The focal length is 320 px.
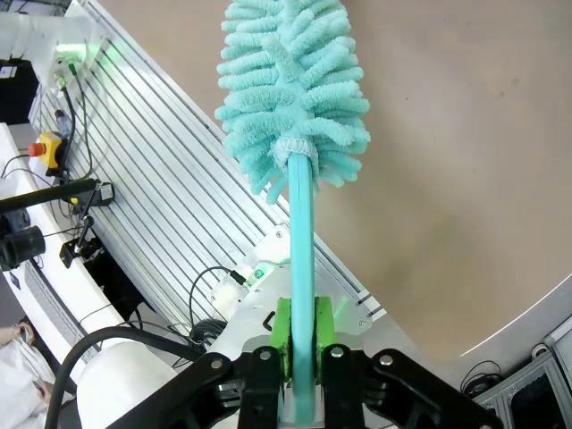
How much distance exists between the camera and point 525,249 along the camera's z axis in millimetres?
293

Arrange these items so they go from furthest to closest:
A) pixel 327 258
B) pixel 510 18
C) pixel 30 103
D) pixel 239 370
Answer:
pixel 30 103, pixel 327 258, pixel 510 18, pixel 239 370

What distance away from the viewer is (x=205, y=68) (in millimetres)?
367

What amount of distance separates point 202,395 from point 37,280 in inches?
38.03

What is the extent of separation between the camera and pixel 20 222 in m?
0.691

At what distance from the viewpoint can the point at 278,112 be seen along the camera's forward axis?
12.8 centimetres

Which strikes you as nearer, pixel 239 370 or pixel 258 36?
pixel 239 370

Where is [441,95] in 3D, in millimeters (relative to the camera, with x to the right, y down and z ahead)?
(162, -131, 288)

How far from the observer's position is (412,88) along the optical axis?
0.298m

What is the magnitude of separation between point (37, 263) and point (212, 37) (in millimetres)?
813

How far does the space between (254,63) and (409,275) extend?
29.8cm

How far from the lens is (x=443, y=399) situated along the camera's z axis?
0.076m

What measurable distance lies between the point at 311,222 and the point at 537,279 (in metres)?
0.341

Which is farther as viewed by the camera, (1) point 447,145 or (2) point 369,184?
(2) point 369,184

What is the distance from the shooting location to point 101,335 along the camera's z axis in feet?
1.174

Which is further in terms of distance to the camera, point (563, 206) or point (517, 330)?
point (517, 330)

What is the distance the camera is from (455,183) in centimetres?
30.8

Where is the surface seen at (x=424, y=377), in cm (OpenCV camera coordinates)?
(4.4, 4.9, 8.7)

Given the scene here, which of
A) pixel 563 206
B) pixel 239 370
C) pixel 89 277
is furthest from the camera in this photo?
pixel 89 277

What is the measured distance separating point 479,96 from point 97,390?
463mm

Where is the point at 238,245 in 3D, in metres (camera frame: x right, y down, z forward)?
(-0.085, 0.043, 0.585)

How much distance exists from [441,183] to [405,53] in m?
0.144

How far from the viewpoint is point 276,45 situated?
0.427 feet
